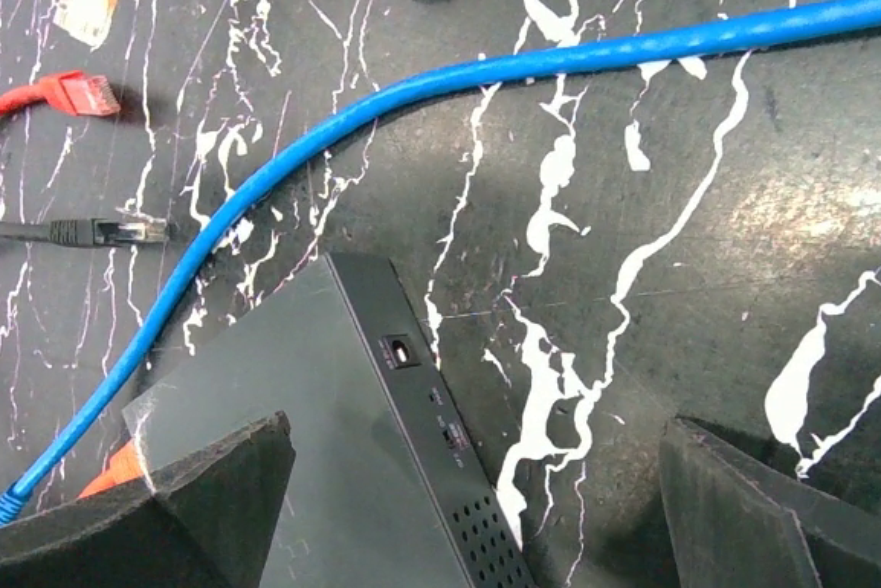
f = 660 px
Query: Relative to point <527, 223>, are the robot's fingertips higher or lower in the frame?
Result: Lower.
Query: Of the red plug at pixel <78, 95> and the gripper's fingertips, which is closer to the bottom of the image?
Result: The gripper's fingertips.
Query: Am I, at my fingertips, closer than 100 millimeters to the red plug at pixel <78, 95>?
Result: Nope.
